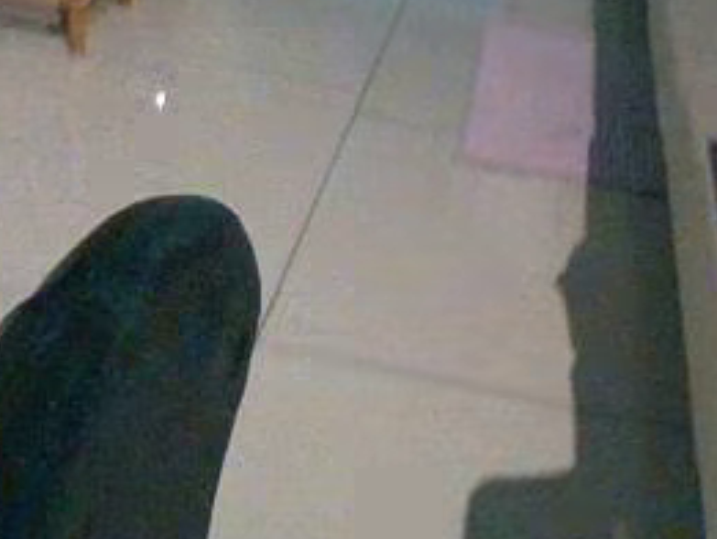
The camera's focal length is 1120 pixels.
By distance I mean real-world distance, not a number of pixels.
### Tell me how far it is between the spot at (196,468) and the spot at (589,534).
Close to 98.7 centimeters.

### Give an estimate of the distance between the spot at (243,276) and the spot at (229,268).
I get 0.5 centimeters.

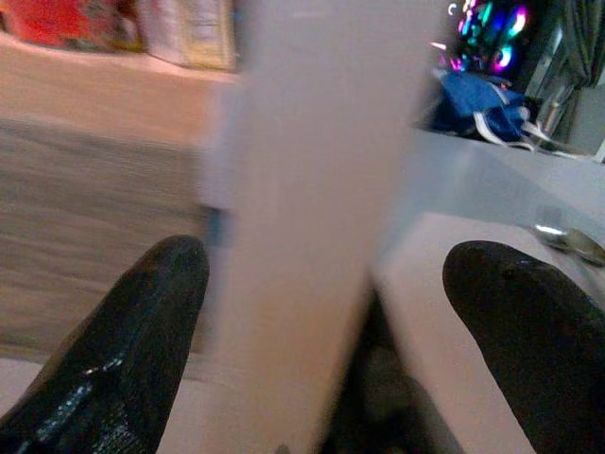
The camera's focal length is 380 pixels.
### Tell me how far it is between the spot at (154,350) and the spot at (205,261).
Close to 3.7 centimeters.

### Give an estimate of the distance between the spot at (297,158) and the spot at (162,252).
I get 10.0 centimeters.

